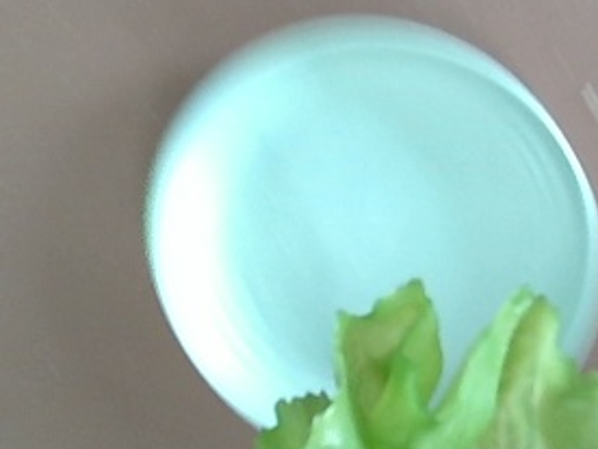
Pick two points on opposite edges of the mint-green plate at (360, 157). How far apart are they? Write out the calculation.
Actual size ≈ 19.4 cm
Opposite edges: (147, 252), (578, 162)
Size in pixels = √((578 − 147)² + (252 − 162)²) = 440 px
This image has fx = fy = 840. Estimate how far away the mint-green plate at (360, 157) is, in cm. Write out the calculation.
Distance from the camera = focal length × actual size / size in pixels = 840 × 19.4 / 440 = 37.0 cm
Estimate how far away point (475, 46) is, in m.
0.361
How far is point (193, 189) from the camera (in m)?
0.375
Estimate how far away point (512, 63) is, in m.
0.362
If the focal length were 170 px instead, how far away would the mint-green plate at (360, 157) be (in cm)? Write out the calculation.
Distance from the camera = focal length × actual size / size in pixels = 170 × 19.4 / 440 = 7.5 cm
